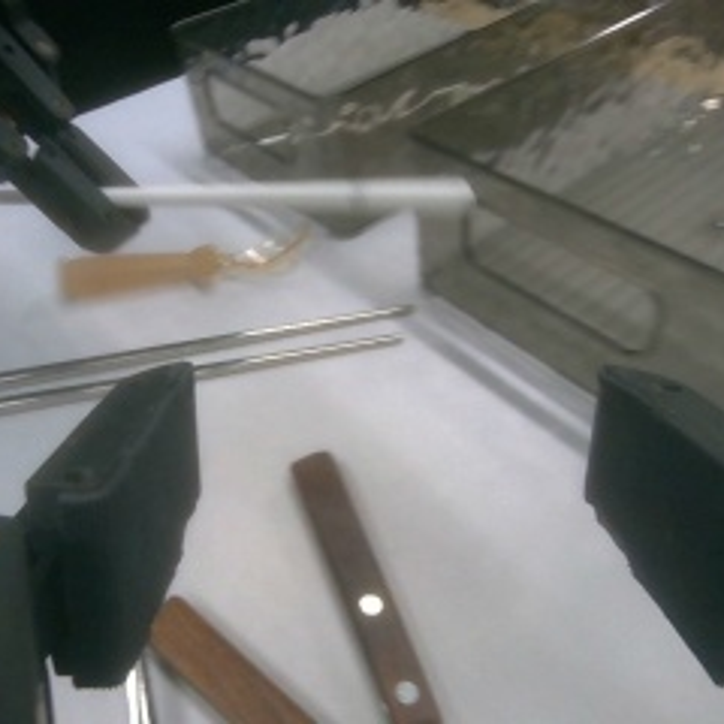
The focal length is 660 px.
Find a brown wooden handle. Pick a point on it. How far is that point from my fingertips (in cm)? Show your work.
Where the fingertips would meet: pixel (386, 400), depth ≈ 11.2 cm
Brown wooden handle: pixel (125, 273), depth ≈ 32.8 cm
Forward = object depth - fingertip depth = 32.8 - 11.2 = 21.6 cm
Right of the fingertips ≈ -11.3 cm
Down from the fingertips ≈ -5.1 cm
Total distance = √(forward² + right² + down²) = √(21.6² + (-11.3)² + (-5.1)²) = 24.9 cm
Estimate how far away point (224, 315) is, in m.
0.312
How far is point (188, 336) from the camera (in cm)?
30.4
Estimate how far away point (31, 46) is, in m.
0.233
